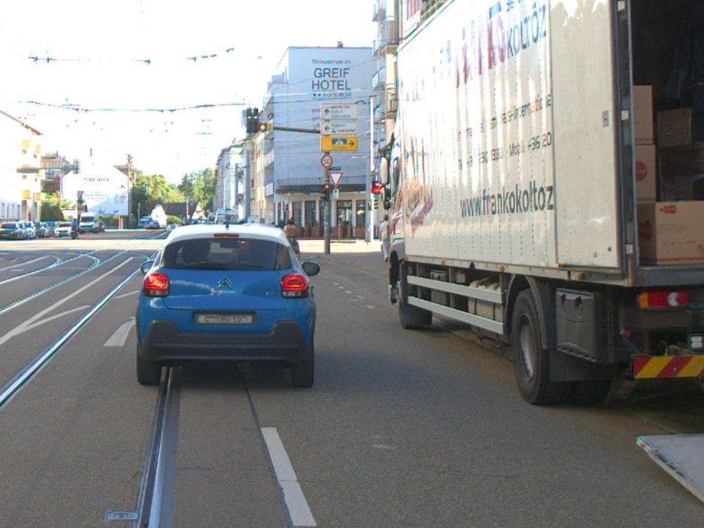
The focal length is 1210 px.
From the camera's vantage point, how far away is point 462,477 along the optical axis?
7812 mm

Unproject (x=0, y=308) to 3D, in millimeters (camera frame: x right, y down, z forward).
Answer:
(-6336, 773, 21465)

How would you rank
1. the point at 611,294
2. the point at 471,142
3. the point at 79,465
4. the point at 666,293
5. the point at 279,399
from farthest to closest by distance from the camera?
the point at 471,142
the point at 279,399
the point at 611,294
the point at 666,293
the point at 79,465

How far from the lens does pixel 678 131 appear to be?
11161mm

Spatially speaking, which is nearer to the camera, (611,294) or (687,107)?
(611,294)

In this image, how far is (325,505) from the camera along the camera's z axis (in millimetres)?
6856

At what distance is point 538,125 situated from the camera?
412 inches

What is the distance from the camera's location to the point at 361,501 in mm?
7004

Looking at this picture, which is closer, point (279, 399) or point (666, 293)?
point (666, 293)

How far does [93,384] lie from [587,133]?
527cm

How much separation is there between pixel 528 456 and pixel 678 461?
1130 millimetres

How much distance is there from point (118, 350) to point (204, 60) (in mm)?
18929

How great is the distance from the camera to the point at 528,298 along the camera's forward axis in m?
11.3

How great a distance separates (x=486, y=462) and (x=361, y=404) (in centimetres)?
243

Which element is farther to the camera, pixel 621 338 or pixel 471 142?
pixel 471 142

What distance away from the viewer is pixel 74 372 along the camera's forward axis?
1245cm

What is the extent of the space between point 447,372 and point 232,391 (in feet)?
9.64

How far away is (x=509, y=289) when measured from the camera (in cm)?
1203

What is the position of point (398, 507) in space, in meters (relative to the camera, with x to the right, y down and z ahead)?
(0.25, 1.30, 6.93)

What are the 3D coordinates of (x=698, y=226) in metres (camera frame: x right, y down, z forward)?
(3.03, -0.32, 11.04)

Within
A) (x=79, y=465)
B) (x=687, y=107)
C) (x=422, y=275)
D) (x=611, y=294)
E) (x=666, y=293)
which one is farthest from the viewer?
(x=422, y=275)

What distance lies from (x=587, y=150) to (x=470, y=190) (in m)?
4.34

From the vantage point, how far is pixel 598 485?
780cm
